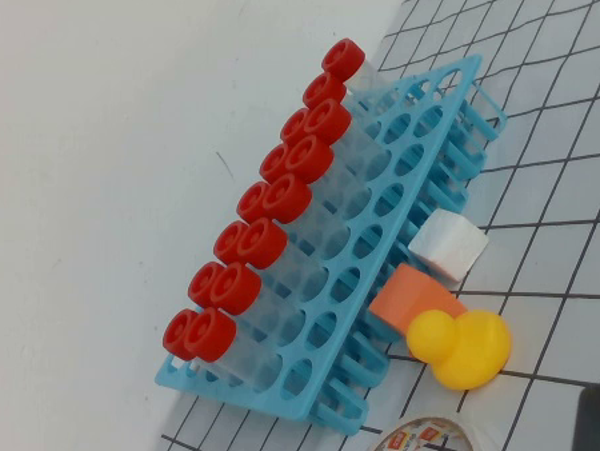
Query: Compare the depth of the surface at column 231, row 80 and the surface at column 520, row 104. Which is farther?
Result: The surface at column 231, row 80.
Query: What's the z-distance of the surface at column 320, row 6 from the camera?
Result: 78.2cm.
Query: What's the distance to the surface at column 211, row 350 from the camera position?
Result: 46.2cm.
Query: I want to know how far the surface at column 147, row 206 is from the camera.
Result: 66.9cm.
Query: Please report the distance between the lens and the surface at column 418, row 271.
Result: 46.3cm.
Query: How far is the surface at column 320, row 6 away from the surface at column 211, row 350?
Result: 43.2cm.
